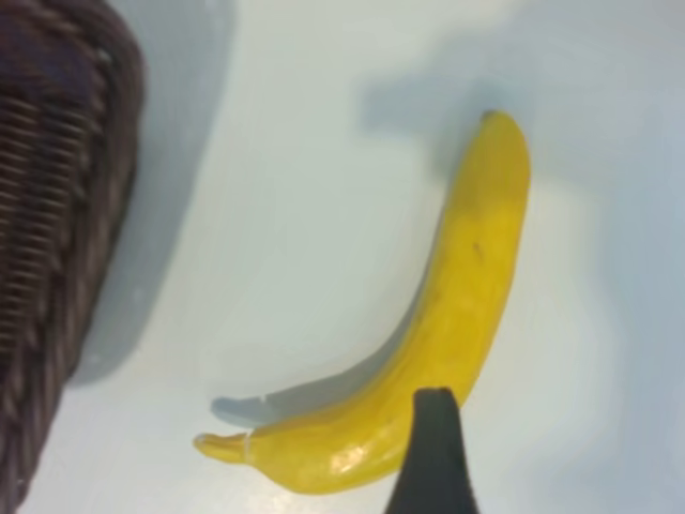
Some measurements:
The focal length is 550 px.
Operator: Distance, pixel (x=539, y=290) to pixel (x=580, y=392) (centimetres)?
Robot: 5.4 cm.
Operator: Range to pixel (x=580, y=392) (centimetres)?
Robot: 27.9 cm.
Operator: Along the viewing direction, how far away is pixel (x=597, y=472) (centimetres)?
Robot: 27.7 cm.
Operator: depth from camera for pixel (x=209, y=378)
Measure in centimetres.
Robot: 28.1 cm.
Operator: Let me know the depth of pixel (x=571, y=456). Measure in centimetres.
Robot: 27.7 cm.
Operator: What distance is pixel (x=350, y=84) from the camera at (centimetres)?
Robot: 29.1 cm.
